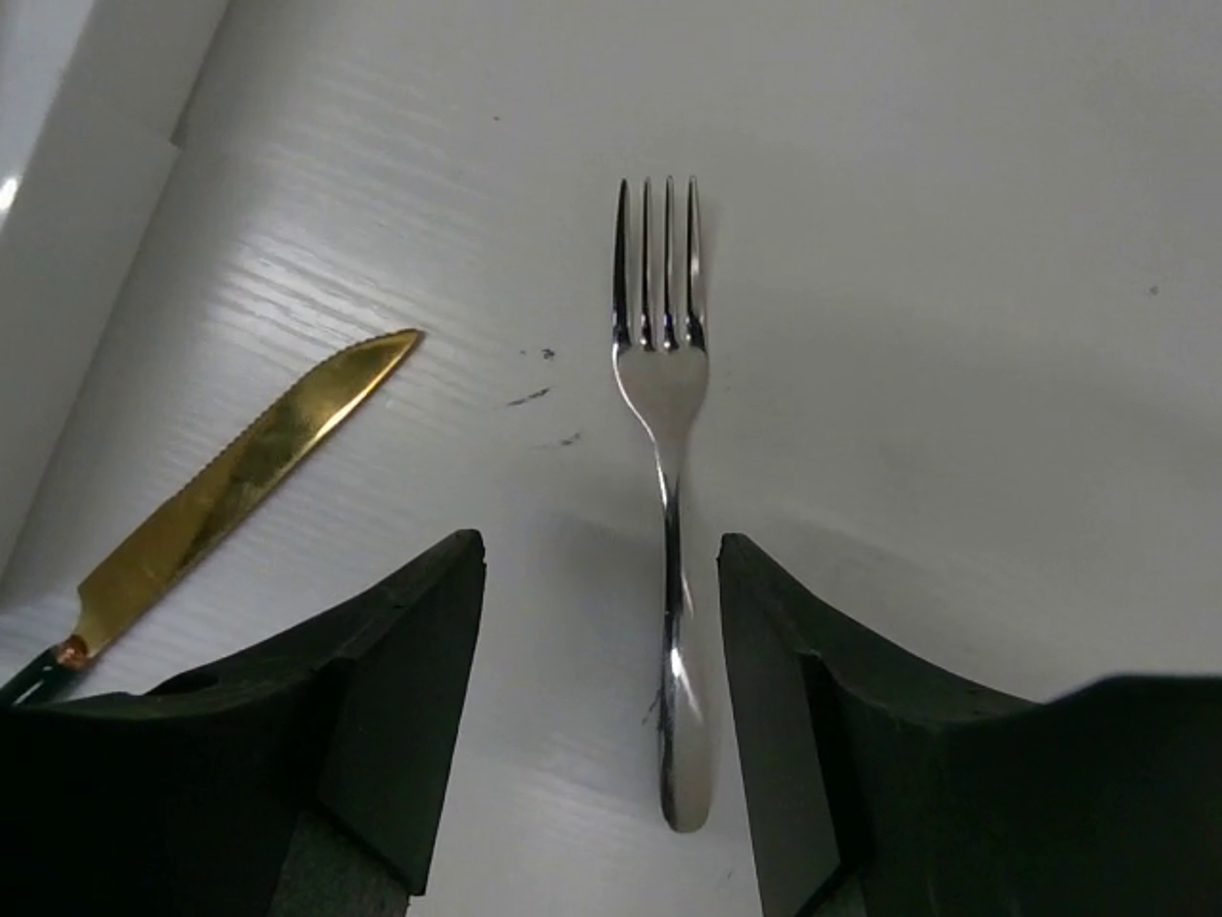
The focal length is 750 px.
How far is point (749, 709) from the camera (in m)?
0.114
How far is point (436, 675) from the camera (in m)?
0.115
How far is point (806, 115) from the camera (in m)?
0.181
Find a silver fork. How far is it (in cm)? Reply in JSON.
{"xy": [659, 352], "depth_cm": 18.4}
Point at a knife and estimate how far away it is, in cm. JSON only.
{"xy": [205, 511], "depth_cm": 17.9}
